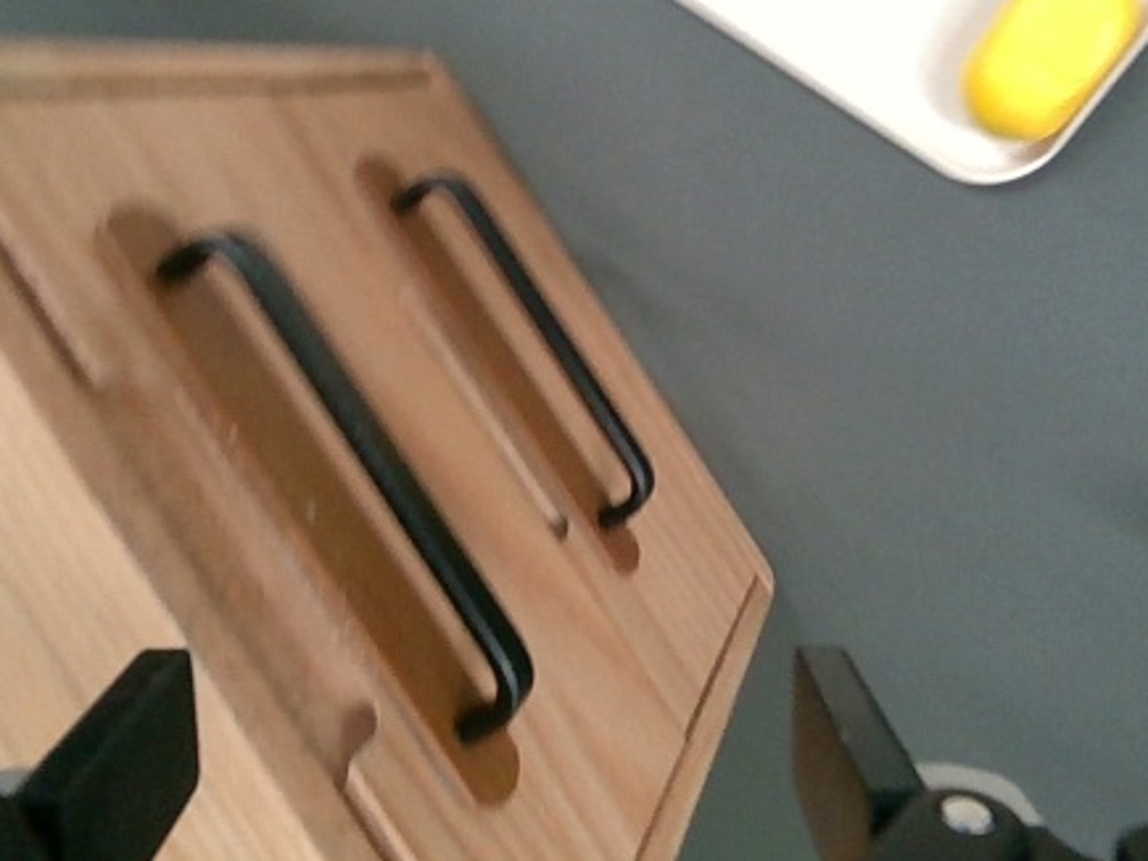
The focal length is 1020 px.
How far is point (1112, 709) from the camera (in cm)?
50.4
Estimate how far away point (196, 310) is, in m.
0.30
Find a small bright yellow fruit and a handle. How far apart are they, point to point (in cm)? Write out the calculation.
Small bright yellow fruit: at (1072, 14), depth ≈ 39.7 cm
Handle: at (410, 503), depth ≈ 28.8 cm
Offset across the image ≈ 29.9 cm
Depth offset = 39.7 − 28.8 = 10.9 cm
Straight-line distance = √(offset across the image² + depth offset²) = √(29.9² + 10.9²) = 31.8 cm
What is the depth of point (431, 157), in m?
0.49
